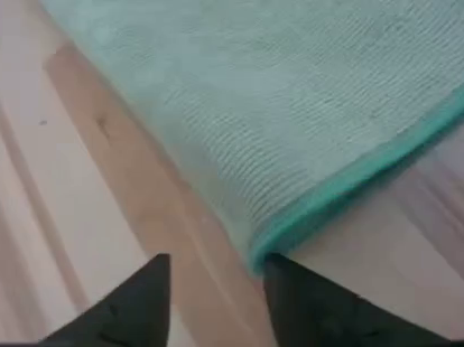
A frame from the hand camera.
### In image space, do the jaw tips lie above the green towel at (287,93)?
No.

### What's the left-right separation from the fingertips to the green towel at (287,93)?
It's 29 mm right.

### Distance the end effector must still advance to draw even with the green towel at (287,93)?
48 mm.

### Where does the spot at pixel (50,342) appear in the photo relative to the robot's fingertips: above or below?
The spot at pixel (50,342) appears below the robot's fingertips in the photo.

